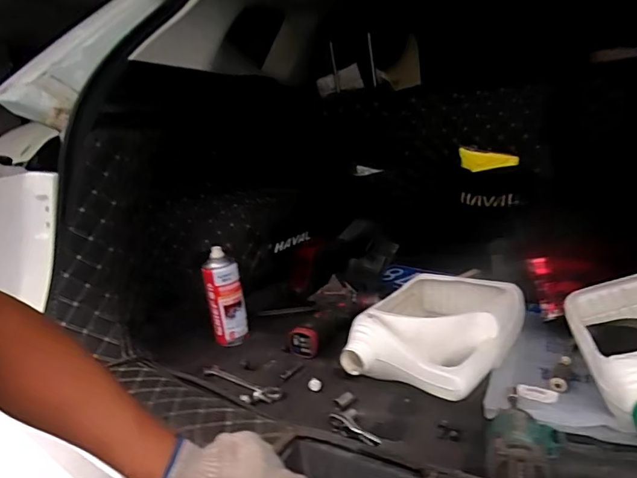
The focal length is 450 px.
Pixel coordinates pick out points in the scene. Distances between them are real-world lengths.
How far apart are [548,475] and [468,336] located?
9.50 inches

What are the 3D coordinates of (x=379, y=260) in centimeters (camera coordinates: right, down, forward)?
(13.8, 4.9, 103.1)

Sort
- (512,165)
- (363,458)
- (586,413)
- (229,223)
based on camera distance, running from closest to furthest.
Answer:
(363,458), (586,413), (512,165), (229,223)

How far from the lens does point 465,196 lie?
1054mm

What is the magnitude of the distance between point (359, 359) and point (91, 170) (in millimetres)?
532

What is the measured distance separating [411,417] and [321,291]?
382mm

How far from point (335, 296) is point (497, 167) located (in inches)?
17.64

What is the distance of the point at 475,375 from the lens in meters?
0.577

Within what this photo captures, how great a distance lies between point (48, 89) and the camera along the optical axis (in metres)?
0.790

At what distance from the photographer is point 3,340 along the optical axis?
14.08 inches

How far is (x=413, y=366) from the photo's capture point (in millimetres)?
602

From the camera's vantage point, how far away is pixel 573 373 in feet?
2.150

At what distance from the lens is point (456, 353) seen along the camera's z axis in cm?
65.4

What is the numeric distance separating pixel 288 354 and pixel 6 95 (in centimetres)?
65.0

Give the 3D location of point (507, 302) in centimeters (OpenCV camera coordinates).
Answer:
(30.0, 10.1, 71.9)

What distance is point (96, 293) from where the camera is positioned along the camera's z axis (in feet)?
2.495

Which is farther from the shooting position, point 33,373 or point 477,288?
point 477,288

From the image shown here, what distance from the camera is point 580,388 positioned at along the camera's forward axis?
62.4 cm

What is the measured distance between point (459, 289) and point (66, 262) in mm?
691

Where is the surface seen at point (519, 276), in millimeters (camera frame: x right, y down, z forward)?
(394, 73, 888)

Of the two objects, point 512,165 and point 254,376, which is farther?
point 512,165

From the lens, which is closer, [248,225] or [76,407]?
[76,407]

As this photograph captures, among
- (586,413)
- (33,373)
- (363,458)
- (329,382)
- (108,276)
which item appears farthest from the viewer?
(108,276)
